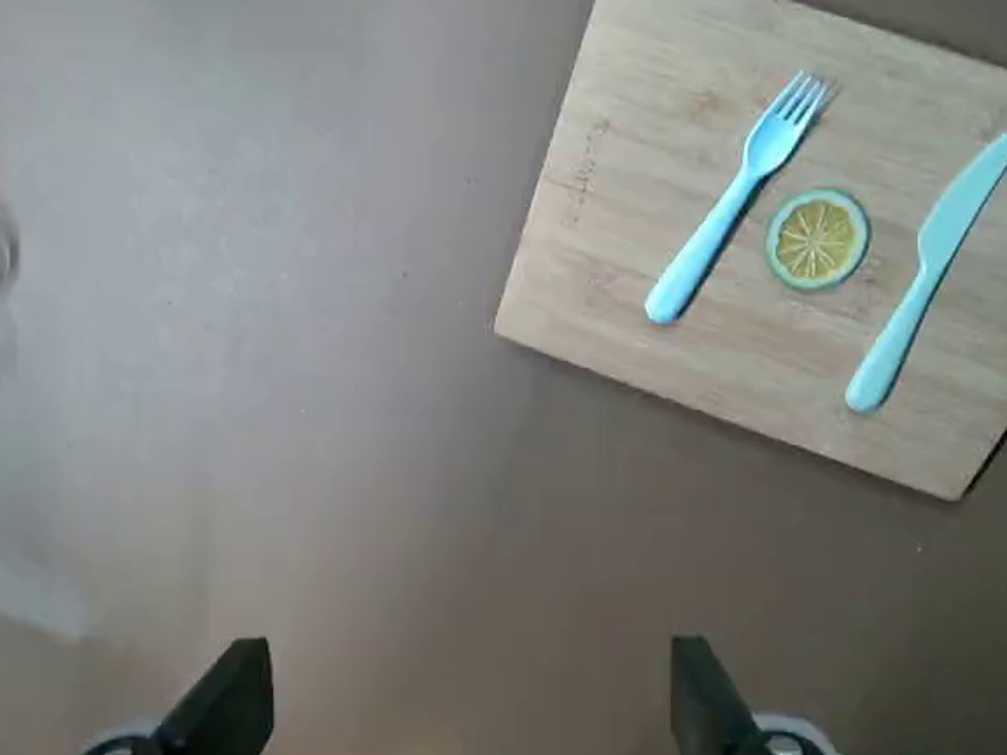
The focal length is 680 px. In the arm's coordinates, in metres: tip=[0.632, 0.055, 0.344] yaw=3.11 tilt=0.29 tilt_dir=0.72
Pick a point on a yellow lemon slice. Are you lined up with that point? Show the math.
Yellow lemon slice: pixel (820, 228)
Where the gripper would land: (604, 340)
Gap right in the image: about 0.130 m
Gap up in the image: about 0.074 m
Image right, in the arm's axes = (cos(yaw), sin(yaw)) = (cos(3.11), sin(3.11)) = (-1.000, 0.032)
Image up, in the arm's axes = (-sin(yaw), cos(yaw)) = (-0.032, -1.000)
Move = gap right * image right + gap up * image up = 0.130 * (-1.000, 0.032) + 0.074 * (-0.032, -1.000) = (-0.132, -0.070) m
Goal = tip + move = (0.632, 0.055) + (-0.132, -0.070) = (0.500, -0.015) m
Distance to move = sqrt((-0.132)^2 + (-0.070)^2) = 0.149 m
Lined up (within 0.02 m)? 0.149 >= 0.02, so no
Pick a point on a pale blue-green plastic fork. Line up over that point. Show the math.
Pale blue-green plastic fork: pixel (781, 127)
Where the gripper would land: (604, 340)
Gap right in the image: about 0.102 m
Gap up in the image: about 0.132 m
Image right, in the arm's axes = (cos(yaw), sin(yaw)) = (cos(3.11), sin(3.11)) = (-1.000, 0.032)
Image up, in the arm's axes = (-sin(yaw), cos(yaw)) = (-0.032, -1.000)
Move = gap right * image right + gap up * image up = 0.102 * (-1.000, 0.032) + 0.132 * (-0.032, -1.000) = (-0.106, -0.129) m
Goal = tip + move = (0.632, 0.055) + (-0.106, -0.129) = (0.526, -0.074) m
Distance to move = sqrt((-0.106)^2 + (-0.129)^2) = 0.167 m
Lined up to begin with (within 0.02 m)? 0.167 >= 0.02, so no
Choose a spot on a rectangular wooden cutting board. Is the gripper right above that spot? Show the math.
Rectangular wooden cutting board: pixel (680, 65)
Where the gripper would land: (604, 340)
Gap right in the image: about 0.042 m
Gap up in the image: about 0.168 m
Image right, in the arm's axes = (cos(yaw), sin(yaw)) = (cos(3.11), sin(3.11)) = (-1.000, 0.032)
Image up, in the arm's axes = (-sin(yaw), cos(yaw)) = (-0.032, -1.000)
Move = gap right * image right + gap up * image up = 0.042 * (-1.000, 0.032) + 0.168 * (-0.032, -1.000) = (-0.047, -0.167) m
Goal = tip + move = (0.632, 0.055) + (-0.047, -0.167) = (0.585, -0.112) m
Distance to move = sqrt((-0.047)^2 + (-0.167)^2) = 0.173 m
Lined up (within 0.02 m)? 0.173 >= 0.02, so no
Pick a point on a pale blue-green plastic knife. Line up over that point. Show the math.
Pale blue-green plastic knife: pixel (953, 214)
Where the gripper would land: (604, 340)
Gap right in the image: about 0.203 m
Gap up in the image: about 0.082 m
Image right, in the arm's axes = (cos(yaw), sin(yaw)) = (cos(3.11), sin(3.11)) = (-1.000, 0.032)
Image up, in the arm's axes = (-sin(yaw), cos(yaw)) = (-0.032, -1.000)
Move = gap right * image right + gap up * image up = 0.203 * (-1.000, 0.032) + 0.082 * (-0.032, -1.000) = (-0.206, -0.076) m
Goal = tip + move = (0.632, 0.055) + (-0.206, -0.076) = (0.426, -0.021) m
Distance to move = sqrt((-0.206)^2 + (-0.076)^2) = 0.220 m
Lined up to begin with (within 0.02 m)? 0.220 >= 0.02, so no
